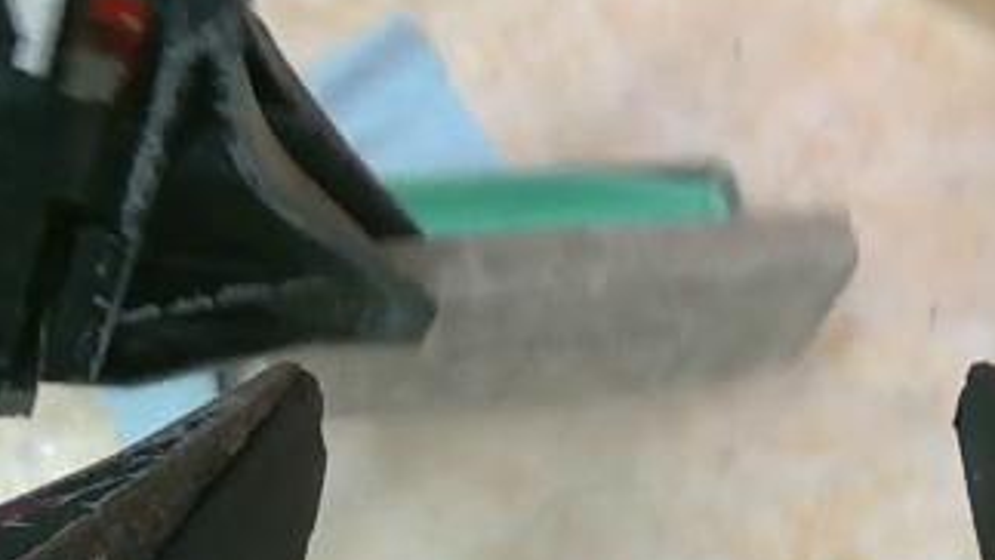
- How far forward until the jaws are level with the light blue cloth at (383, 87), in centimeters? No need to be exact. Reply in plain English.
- Ignoring sideways offset, the light blue cloth at (383, 87) is ahead of the fingertips along the gripper's axis by 26 centimeters.
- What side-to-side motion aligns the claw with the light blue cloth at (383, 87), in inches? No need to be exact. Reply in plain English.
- For the fingers to line up with the light blue cloth at (383, 87), the hand should shift 4 inches to the left.
